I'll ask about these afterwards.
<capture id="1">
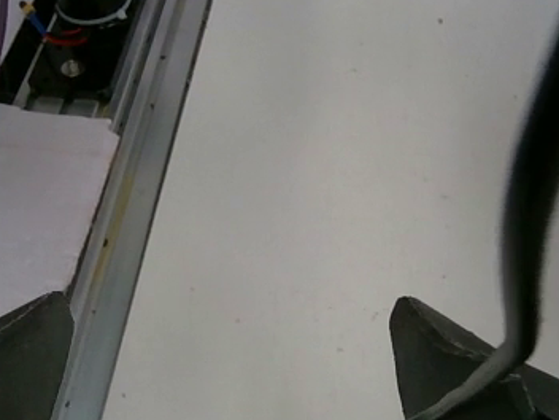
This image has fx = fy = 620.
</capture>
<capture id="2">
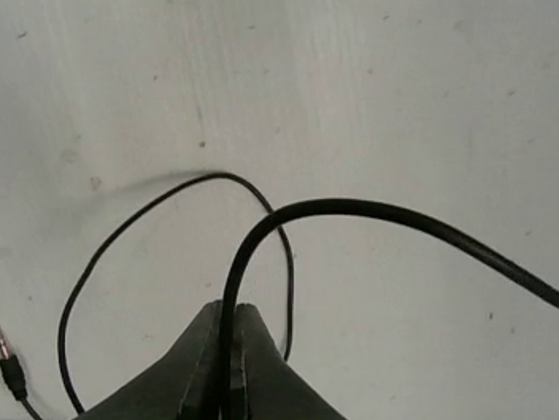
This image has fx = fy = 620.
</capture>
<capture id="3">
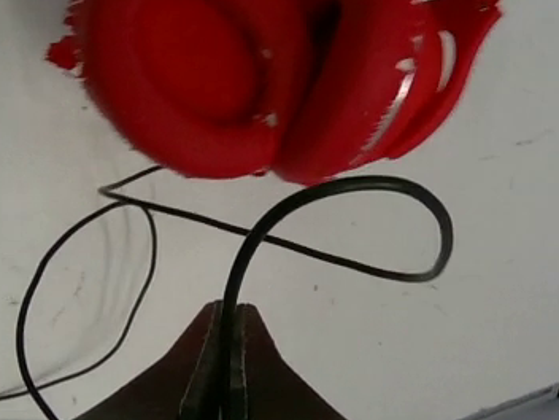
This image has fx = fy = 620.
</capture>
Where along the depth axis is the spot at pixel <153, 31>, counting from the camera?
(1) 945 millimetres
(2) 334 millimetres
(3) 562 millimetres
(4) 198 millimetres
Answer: 4
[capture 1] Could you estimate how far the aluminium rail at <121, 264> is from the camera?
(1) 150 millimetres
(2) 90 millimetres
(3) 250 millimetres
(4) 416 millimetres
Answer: 4
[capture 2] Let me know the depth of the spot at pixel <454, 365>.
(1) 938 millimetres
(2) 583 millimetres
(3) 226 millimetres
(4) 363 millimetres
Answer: 4
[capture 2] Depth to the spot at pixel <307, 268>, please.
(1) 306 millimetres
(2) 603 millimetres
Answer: 1
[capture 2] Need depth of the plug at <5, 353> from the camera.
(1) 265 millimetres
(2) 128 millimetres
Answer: 1
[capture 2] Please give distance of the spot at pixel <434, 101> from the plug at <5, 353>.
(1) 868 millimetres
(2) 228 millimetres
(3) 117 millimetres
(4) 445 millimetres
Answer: 2
